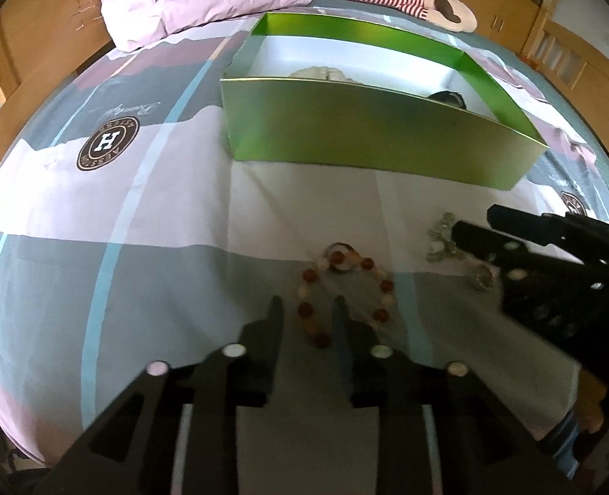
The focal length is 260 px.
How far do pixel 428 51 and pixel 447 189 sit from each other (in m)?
0.220

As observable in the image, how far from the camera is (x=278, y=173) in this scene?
0.180 metres

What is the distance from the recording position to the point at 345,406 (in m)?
0.117

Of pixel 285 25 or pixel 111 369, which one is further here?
pixel 285 25

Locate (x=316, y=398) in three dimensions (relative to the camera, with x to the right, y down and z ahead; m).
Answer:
(0.006, 0.080, 0.118)

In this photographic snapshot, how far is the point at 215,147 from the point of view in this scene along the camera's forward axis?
18.2 cm

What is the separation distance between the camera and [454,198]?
0.185m

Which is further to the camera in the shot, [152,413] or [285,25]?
[285,25]

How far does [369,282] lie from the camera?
5.88 inches

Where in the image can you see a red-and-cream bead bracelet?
(343, 294)

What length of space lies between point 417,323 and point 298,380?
78 mm

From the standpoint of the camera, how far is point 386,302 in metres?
0.144

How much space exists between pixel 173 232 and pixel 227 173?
2.30 inches

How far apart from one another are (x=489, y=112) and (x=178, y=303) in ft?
1.161

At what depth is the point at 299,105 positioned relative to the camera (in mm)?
138

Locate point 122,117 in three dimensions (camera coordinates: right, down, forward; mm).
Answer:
(-209, -147, 208)

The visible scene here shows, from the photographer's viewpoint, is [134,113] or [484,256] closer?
[484,256]

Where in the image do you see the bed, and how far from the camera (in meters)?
(119, 224), 0.152 meters

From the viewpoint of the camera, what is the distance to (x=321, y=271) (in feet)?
0.491
